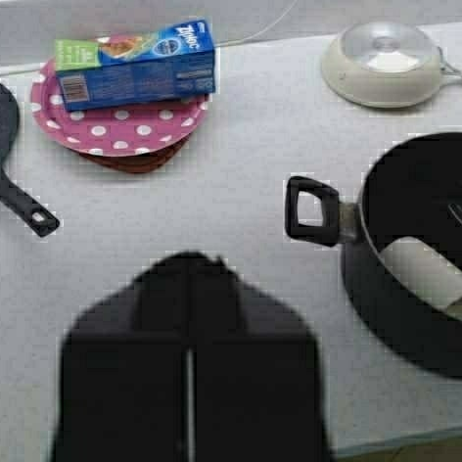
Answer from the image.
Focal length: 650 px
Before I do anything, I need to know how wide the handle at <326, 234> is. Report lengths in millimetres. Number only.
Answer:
48
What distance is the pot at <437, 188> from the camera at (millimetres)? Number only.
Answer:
669
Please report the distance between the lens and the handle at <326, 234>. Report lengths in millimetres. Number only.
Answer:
565
